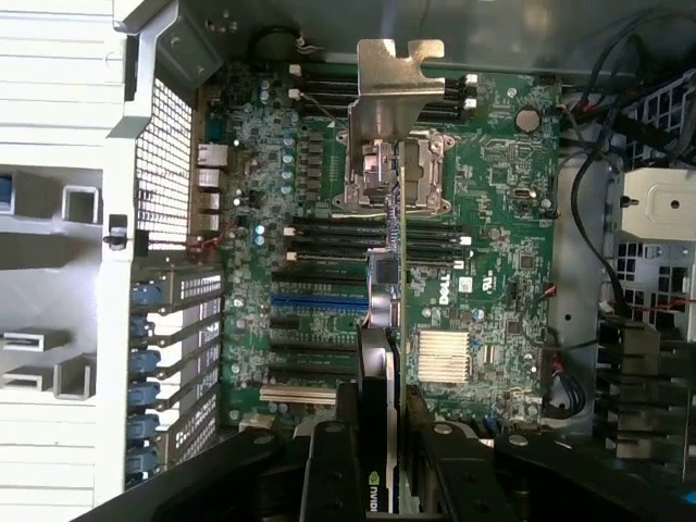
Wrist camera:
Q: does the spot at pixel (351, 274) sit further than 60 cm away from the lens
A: No.
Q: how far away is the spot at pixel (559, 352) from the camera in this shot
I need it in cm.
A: 37.9 cm.
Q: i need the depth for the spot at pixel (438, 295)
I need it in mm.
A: 375 mm.
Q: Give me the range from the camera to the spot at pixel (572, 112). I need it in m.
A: 0.358 m.
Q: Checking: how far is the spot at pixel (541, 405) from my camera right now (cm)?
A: 37.9 cm.
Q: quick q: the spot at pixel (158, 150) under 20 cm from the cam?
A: No.
